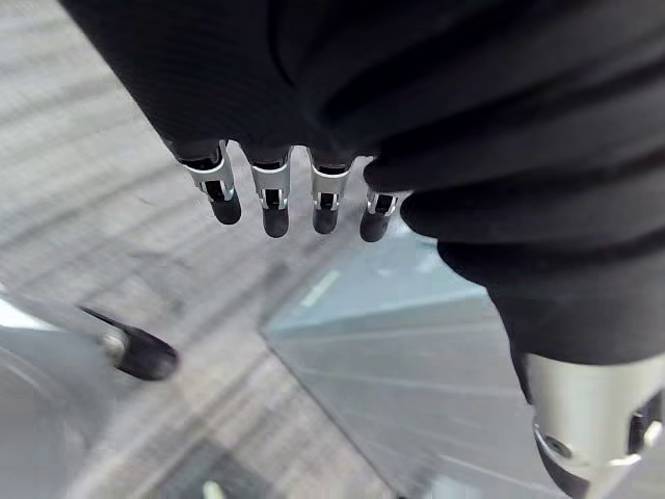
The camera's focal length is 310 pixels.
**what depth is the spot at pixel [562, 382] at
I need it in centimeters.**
Approximately 8.1 centimeters

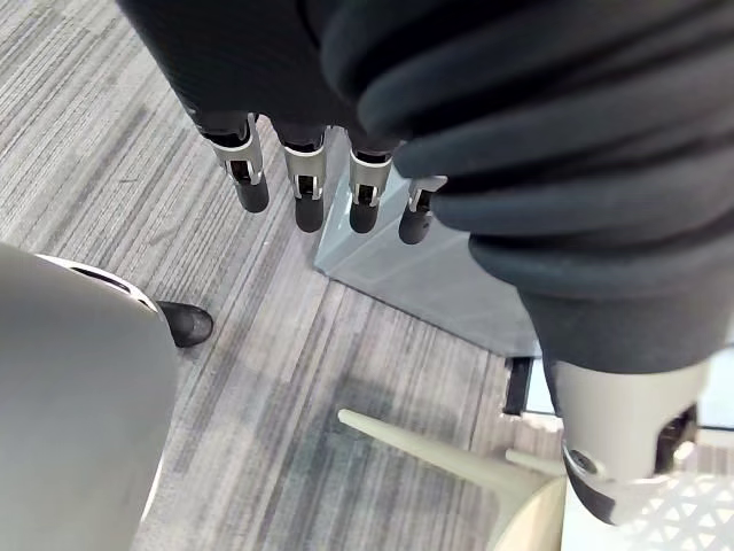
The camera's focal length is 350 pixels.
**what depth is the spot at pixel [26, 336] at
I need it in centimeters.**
Approximately 10.6 centimeters

